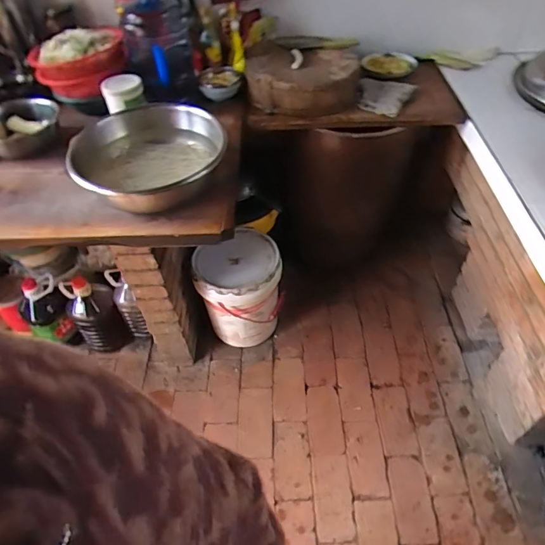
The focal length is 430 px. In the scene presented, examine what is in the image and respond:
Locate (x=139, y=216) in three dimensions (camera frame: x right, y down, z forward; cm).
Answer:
(-30.6, -12.9, 99.4)

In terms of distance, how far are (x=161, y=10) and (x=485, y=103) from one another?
0.982 meters

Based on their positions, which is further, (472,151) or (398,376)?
(398,376)

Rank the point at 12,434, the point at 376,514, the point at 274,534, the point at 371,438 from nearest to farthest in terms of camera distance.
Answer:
the point at 12,434, the point at 274,534, the point at 376,514, the point at 371,438

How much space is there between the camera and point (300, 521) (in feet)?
3.860

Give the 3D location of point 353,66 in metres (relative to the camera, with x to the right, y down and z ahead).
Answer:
(0.237, -0.605, 1.269)

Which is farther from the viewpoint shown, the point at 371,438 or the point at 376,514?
the point at 371,438

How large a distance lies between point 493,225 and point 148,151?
3.193 feet

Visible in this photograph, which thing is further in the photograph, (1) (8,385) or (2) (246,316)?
(2) (246,316)

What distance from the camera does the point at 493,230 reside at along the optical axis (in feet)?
4.094

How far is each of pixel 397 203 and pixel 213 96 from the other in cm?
65.4

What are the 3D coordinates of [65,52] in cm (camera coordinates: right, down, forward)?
(-56.6, -60.0, 118.4)

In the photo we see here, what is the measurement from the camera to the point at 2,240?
987mm

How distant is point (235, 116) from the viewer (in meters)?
1.295

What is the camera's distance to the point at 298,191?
1401 mm

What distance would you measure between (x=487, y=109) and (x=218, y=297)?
0.978 meters

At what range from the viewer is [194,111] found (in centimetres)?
107.2

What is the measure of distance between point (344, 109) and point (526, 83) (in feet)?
1.811

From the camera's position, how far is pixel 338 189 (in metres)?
1.369

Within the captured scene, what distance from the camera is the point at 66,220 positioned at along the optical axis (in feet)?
3.409

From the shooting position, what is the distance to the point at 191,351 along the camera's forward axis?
1.449 meters

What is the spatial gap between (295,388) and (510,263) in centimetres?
74.2

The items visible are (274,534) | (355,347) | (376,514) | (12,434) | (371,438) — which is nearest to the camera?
(12,434)
